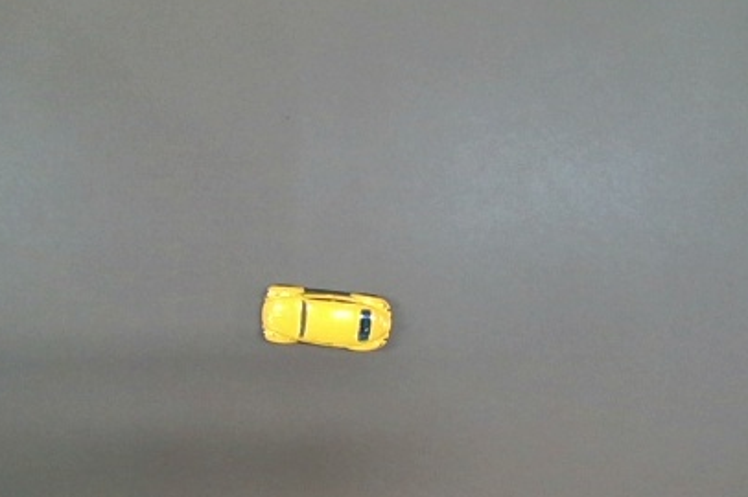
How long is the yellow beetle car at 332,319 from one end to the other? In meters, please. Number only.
0.105

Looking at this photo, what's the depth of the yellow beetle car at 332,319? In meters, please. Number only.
0.563

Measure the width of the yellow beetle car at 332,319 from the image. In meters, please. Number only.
0.043

